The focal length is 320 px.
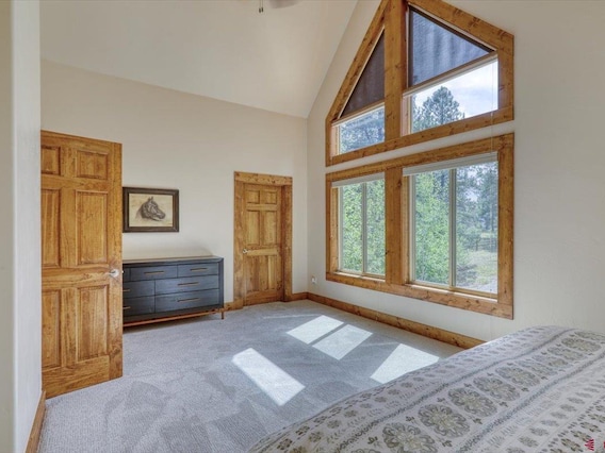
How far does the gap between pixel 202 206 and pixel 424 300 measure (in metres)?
3.59

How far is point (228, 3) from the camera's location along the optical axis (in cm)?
437

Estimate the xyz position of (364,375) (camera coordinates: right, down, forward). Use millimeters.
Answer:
(580, 1385, 2954)

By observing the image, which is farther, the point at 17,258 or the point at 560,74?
the point at 560,74

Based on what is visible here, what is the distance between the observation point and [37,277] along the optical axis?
89.4 inches

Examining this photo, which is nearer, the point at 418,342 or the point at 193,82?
the point at 418,342

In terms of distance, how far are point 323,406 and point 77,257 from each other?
2366 mm

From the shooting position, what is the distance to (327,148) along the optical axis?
5.75m

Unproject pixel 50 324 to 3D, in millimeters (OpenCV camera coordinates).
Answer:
(-2031, 796, 2649)

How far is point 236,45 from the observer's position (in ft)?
15.9

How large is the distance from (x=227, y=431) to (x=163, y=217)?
11.3 ft

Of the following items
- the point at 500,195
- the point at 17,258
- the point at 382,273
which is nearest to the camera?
the point at 17,258

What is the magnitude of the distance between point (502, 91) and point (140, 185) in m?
4.72

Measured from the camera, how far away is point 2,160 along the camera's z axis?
4.72ft

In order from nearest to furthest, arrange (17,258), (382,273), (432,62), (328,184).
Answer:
(17,258) → (432,62) → (382,273) → (328,184)

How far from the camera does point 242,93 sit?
17.9ft

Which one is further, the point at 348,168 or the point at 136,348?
the point at 348,168

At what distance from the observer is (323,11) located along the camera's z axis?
4.90 meters

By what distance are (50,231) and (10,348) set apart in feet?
4.95

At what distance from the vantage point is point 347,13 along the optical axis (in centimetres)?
516

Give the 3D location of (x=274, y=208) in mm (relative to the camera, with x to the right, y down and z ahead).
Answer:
(-524, -331, 6060)

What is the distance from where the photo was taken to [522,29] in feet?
10.3

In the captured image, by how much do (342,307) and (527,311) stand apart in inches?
109
